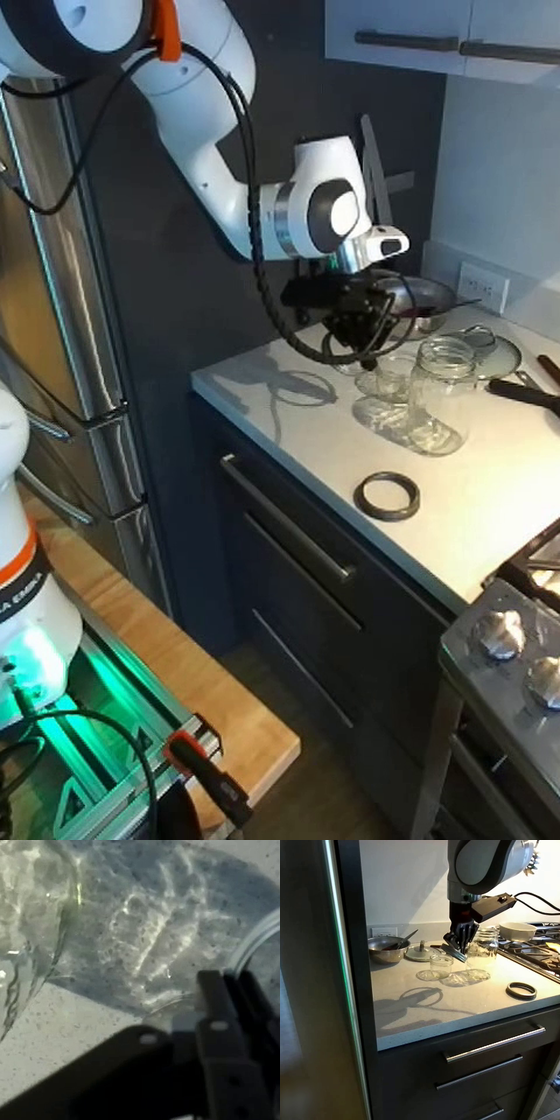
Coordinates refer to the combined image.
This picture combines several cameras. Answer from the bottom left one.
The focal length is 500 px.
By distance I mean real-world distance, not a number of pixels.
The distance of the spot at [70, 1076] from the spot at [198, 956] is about 184 millimeters.
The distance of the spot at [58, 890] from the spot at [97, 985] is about 67 millimeters.
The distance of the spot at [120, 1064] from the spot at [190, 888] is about 167 millimeters.
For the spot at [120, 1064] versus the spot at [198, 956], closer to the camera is the spot at [120, 1064].
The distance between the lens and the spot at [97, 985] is 303 millimeters.
